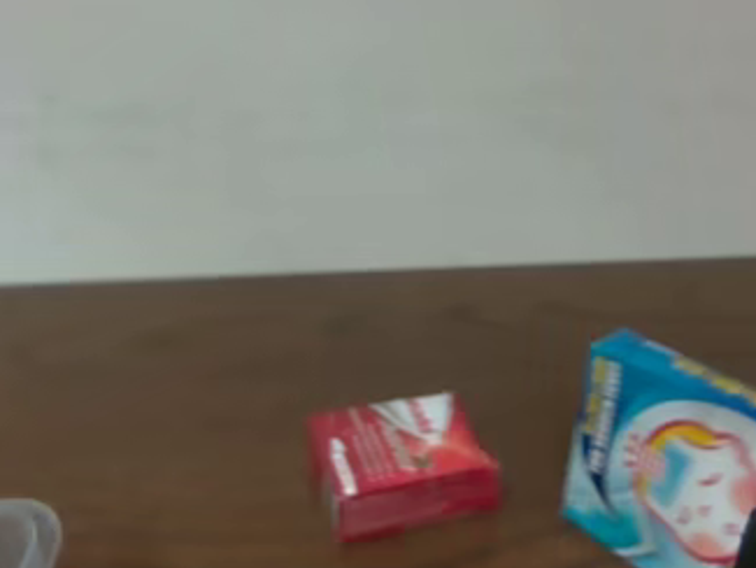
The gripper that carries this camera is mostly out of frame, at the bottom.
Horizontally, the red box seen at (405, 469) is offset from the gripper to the right.
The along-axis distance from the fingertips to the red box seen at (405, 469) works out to 23.0 centimeters.
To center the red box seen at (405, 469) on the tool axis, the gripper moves 2.1 centimeters to the right and 16.4 centimeters down.
